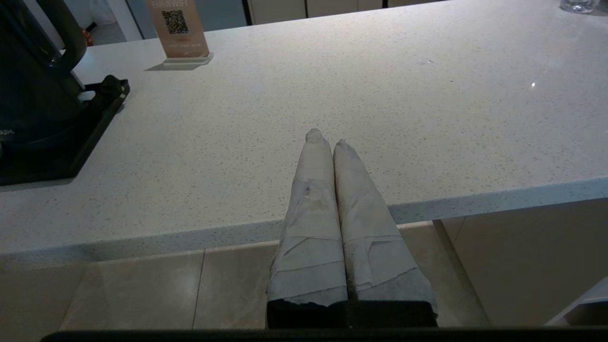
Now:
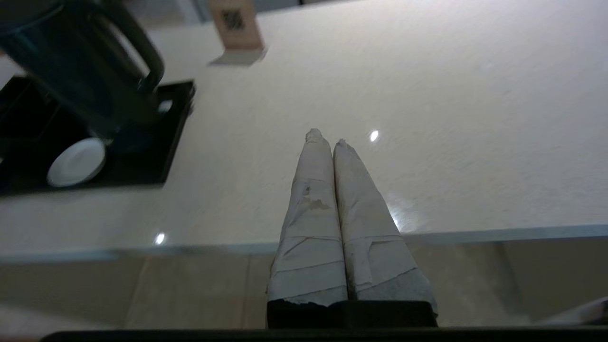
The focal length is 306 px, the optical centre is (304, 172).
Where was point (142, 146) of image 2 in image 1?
[52, 143]
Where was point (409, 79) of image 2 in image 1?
[356, 75]
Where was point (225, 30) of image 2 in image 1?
[167, 33]
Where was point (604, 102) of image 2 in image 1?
[538, 85]
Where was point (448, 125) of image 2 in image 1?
[398, 108]
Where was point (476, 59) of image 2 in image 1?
[418, 59]
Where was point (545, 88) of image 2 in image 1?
[485, 77]
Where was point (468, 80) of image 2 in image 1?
[413, 74]
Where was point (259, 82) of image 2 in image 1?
[201, 83]
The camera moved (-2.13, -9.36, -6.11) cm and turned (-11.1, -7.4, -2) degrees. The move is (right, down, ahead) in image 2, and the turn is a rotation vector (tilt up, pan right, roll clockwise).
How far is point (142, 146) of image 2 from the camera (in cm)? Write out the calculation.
Match in image 1: (52, 143)
Lens distortion: small
With the camera's turn undone = (52, 143) rotated by (11.1, 7.4, 2) degrees = (106, 79)
Disparity in y = 79 - 146 = -67 px
Pixels from centre = 79 - 172 = -93 px
Depth = (focal length * move down - pixels from centre * move ahead) / disparity = (306 * (-9.36) - (-93) * (-6.11)) / (-67) = (-2864.16 - 568.23) / (-67) = -3432.39 / (-67) = 51.2 cm
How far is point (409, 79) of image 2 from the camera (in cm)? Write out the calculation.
Match in image 1: (356, 75)
Lens distortion: small
With the camera's turn undone = (356, 75) rotated by (11.1, 7.4, 2) degrees = (409, 3)
Disparity in y = 3 - 79 = -76 px
Pixels from centre = 3 - 172 = -169 px
Depth = (focal length * move down - pixels from centre * move ahead) / disparity = (306 * (-9.36) - (-169) * (-6.11)) / (-76) = (-2864.16 - 1032.59) / (-76) = -3896.75 / (-76) = 51.3 cm
